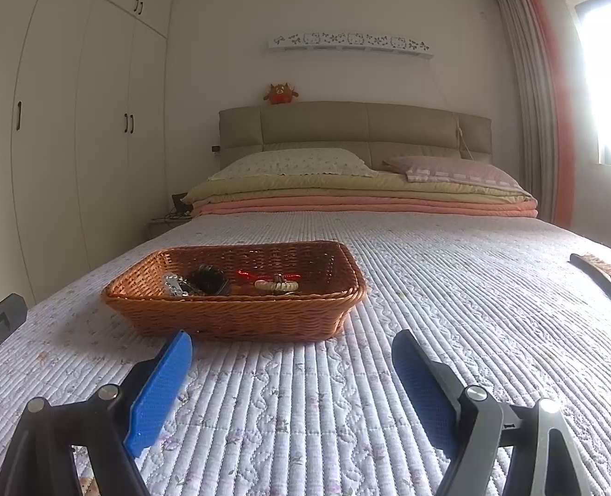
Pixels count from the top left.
1. What's the depth to the spot at pixel (x=337, y=330)? In inches, please.
11.4
2. How much distance separates the camera from the spot at pixel (x=264, y=318)? In inches, please.
10.1
3. Tell me the distance from the camera to the spot at pixel (x=356, y=128). In inches, please.
64.6
4. Report the depth value at the spot at pixel (x=313, y=376). In inches, please.
9.0
5. Give me the depth of the spot at pixel (x=87, y=98). In inches, please.
39.5
6. What's the depth of the spot at pixel (x=313, y=257) in this frame? In inches, please.
16.1
7. Camera-to-spot at pixel (x=240, y=170) range? In inches, please.
48.1
